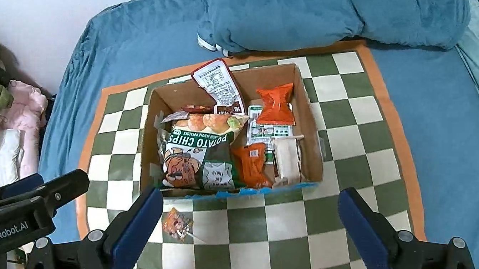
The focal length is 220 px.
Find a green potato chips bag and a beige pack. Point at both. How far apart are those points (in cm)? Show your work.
Green potato chips bag: at (198, 156), depth: about 41.3 cm
Beige pack: at (287, 159), depth: about 42.6 cm
Gap in the image plane: about 17.2 cm
Depth gap = 42.6 - 41.3 = 1.3 cm
Distance = sqrt(gap in the image plane^2 + depth gap^2) = sqrt(17.2^2 + 1.3^2) = 17.2 cm
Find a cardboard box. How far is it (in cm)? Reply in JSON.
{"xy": [310, 113], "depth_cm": 39.4}
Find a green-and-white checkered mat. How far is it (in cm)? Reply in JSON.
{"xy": [269, 259], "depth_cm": 37.6}
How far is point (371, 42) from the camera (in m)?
0.557
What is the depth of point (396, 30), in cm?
45.0
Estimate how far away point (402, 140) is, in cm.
43.4
